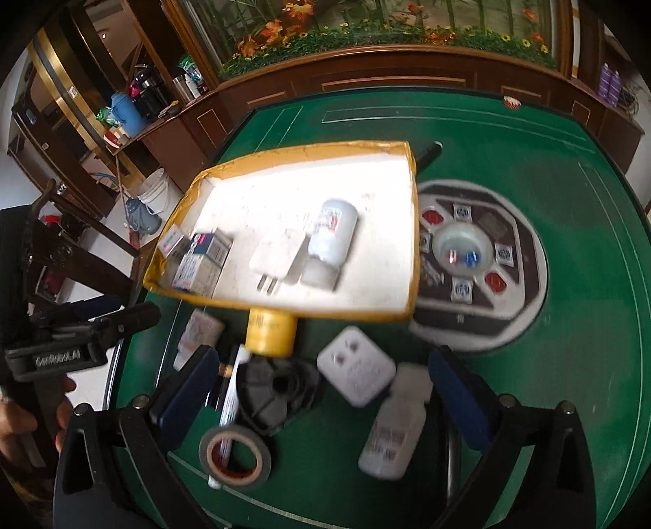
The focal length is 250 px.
Nearer to camera: the blue-and-white medicine box, or the yellow roll near (270, 331)?
The yellow roll is nearer.

Estimate, in the real 3D scene, the distance from the white adapter near (356, 370) to the blue-and-white medicine box near (201, 260). [millimeters]
They're about 184 millimeters apart.

Quick one: is the grey-white bottle under 80 millimeters wide?
Yes

Is the width of the yellow roll near (270, 331) above 90 millimeters?
No

Looking at this photo, is the white adapter or the white charger farther from where the picture was taken?
The white charger sits farther back.

How far off is the round dice console near (467, 260) from the tape roll near (234, 456) (millimeters)?
~277 millimeters

